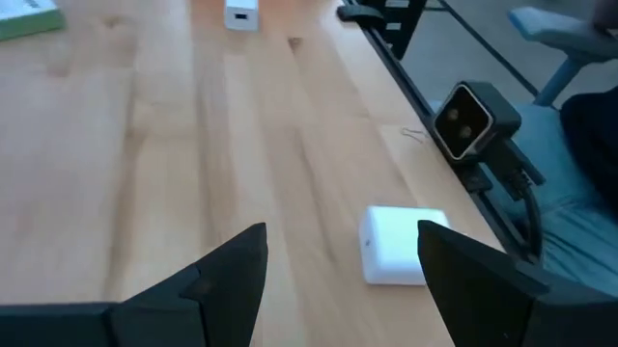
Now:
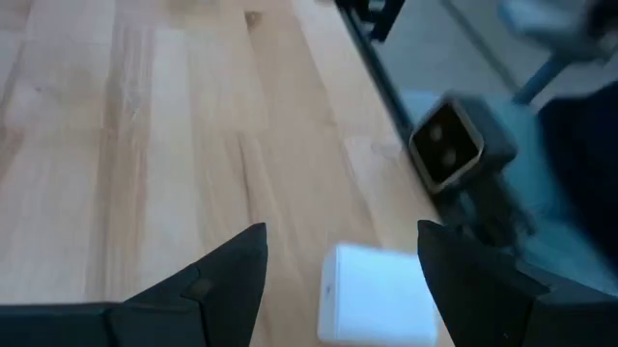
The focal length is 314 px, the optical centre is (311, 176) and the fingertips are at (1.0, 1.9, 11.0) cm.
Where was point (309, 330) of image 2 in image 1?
[358, 274]
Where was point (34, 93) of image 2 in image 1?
[149, 107]
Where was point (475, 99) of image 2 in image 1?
[483, 83]
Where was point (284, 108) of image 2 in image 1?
[326, 107]
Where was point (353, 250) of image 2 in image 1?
[388, 209]
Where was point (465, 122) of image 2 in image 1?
[475, 101]
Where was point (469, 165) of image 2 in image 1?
[482, 134]
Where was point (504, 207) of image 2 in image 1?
[515, 166]
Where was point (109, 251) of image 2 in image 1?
[213, 211]
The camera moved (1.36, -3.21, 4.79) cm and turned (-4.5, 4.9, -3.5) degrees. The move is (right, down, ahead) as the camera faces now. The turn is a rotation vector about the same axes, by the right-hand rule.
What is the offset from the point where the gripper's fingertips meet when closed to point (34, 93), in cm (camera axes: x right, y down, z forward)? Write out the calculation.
Match in image 1: (149, 107)
Lens distortion: small
Corrected for the turn = (149, 107) rotated by (4.5, -4.9, 3.5) degrees = (115, 65)
Disparity in x = 115 - 34 = 81 px
Pixels from centre = 115 - 311 = -196 px
Depth = (focal length * move right - pixels from centre * move ahead) / disparity = (314 * 1.36 - (-196) * 4.79) / 81 = (427.04 - (-938.84)) / 81 = 1365.88 / 81 = 16.9 cm
Right of the camera ≈ -15.2 cm
Down from the camera ≈ -4.5 cm
From the fingertips = (right, down, depth) - fingertips = (-15.2, -4.5, 16.9) - (1.0, 1.9, 11.0) = (-16.2, -6.4, 5.9) cm
Is that point where the fingertips would close? no
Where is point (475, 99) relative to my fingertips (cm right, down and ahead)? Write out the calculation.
Match in image 1: (483, 83)
Lens distortion: small
Corrected for the turn = (483, 83) rotated by (4.5, -4.9, 3.5) degrees = (459, 70)
Disparity in y = 70 - 99 = -29 px
Pixels from centre = 70 - 176 = -106 px
Depth = (focal length * move down - pixels from centre * move ahead) / disparity = (314 * (-3.21) - (-106) * 4.79) / (-29) = (-1007.94 - (-507.74)) / (-29) = -500.2 / (-29) = 17.2 cm
Right of the camera = (x - centre x) * depth / focal length = (475 - 311) * 17.2 / 314 = 9.0 cm
Down from the camera = (y - centre y) * depth / focal length = (99 - 176) * 17.2 / 314 = -4.2 cm
From the fingertips = (right, down, depth) - fingertips = (9.0, -4.2, 17.2) - (1.0, 1.9, 11.0) = (8.0, -6.1, 6.2) cm
Is that point where the fingertips would close? no
